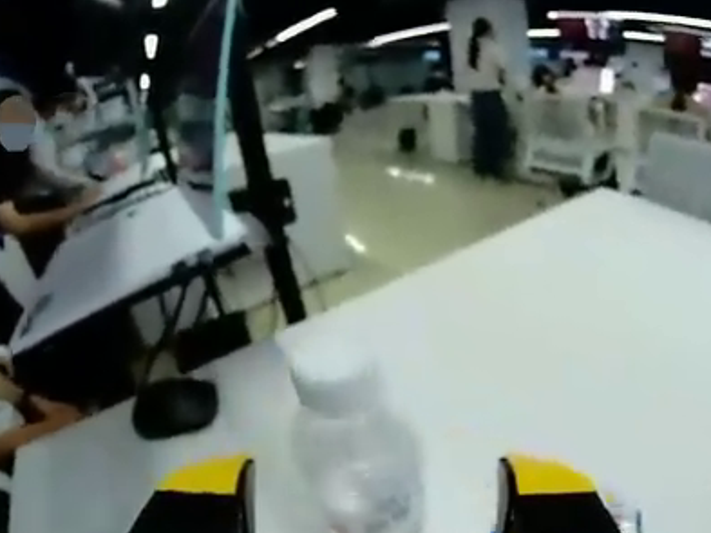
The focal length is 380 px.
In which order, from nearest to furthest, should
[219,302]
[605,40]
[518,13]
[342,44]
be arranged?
[219,302], [605,40], [518,13], [342,44]

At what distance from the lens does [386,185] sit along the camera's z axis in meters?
3.59

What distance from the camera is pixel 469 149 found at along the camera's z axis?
11.812ft

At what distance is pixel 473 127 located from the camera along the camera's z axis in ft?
10.47

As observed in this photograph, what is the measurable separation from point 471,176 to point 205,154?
3584 mm

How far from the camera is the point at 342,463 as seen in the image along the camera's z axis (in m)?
0.14

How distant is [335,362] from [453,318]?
0.32 meters

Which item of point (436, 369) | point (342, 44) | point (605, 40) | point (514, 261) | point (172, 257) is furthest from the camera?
point (342, 44)

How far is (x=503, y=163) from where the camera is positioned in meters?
3.16

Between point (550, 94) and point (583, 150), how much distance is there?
0.43 metres

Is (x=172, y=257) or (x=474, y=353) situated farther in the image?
(x=474, y=353)

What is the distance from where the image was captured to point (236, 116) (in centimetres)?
43.2

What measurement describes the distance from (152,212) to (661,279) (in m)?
0.72

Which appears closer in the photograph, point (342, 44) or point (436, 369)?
point (436, 369)

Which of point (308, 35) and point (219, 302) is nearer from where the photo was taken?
point (219, 302)

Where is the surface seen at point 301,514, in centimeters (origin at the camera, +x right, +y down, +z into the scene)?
(-4.2, 18.1, 23.7)

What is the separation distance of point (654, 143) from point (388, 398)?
0.89 m

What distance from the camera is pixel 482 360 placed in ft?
1.18

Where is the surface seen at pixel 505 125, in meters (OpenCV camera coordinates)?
(1.280, -1.236, 2.973)

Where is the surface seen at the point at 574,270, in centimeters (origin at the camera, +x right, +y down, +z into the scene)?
(30.6, 0.1, 47.6)

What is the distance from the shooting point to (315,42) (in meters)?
4.45

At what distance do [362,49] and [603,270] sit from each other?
4.82m

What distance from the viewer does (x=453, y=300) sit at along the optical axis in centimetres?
45.7
